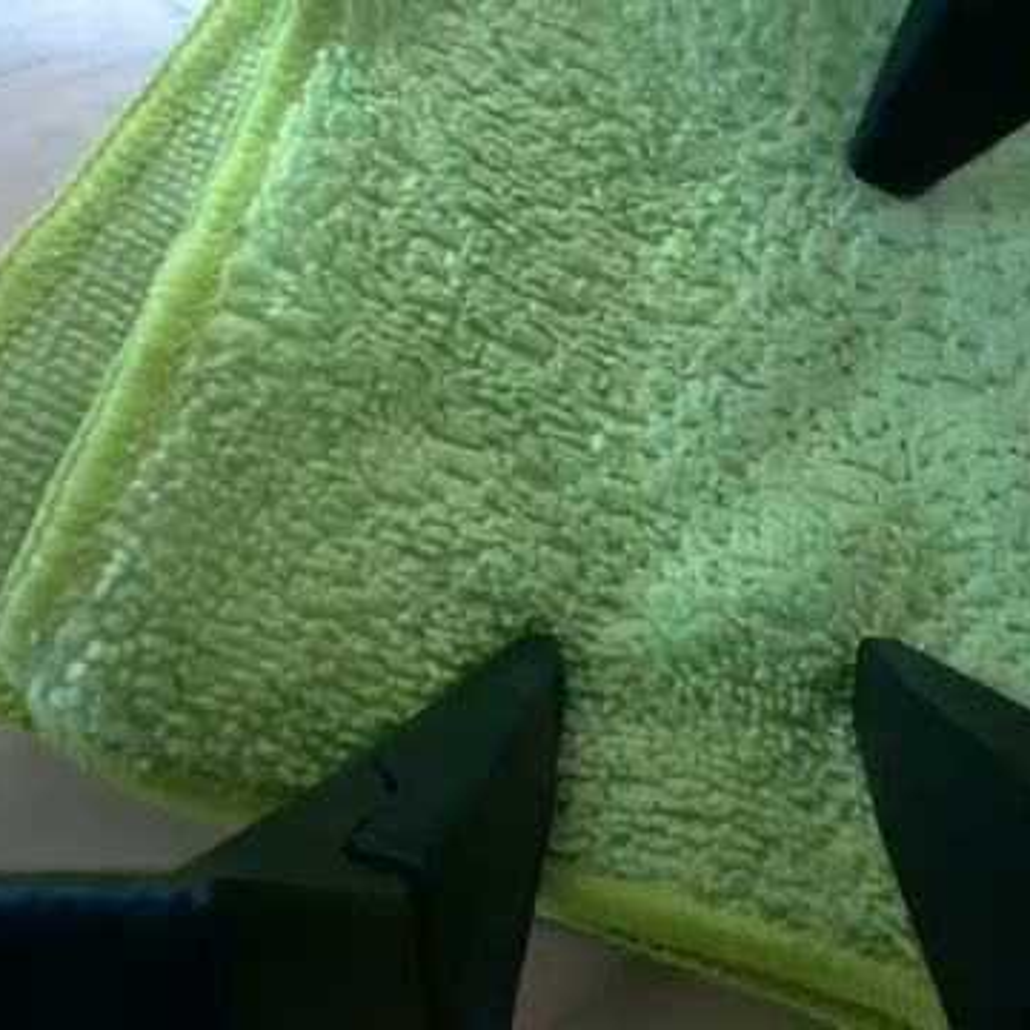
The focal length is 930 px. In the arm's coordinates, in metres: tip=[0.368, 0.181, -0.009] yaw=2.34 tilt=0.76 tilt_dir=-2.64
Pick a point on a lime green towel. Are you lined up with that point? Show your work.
Lime green towel: pixel (464, 347)
Where the gripper would land if lowered vertically: (719, 684)
Error right in the image ≈ -0.033 m
Error up in the image ≈ 0.039 m
Image right, in the arm's axes = (cos(yaw), sin(yaw)) = (cos(2.34), sin(2.34)) = (-0.696, 0.718)
Image up, in the arm's axes = (-sin(yaw), cos(yaw)) = (-0.718, -0.696)
Move = error right × image right + error up × image up = -0.033 × (-0.696, 0.718) + 0.039 × (-0.718, -0.696) = (-0.005, -0.051) m
New position = tip + move = (0.368, 0.181) + (-0.005, -0.051) = (0.363, 0.130) m
Distance to move = √((-0.005)² + (-0.051)²) = 0.051 m
Lined up (within 0.02 m)? 0.051 ≥ 0.02, so no
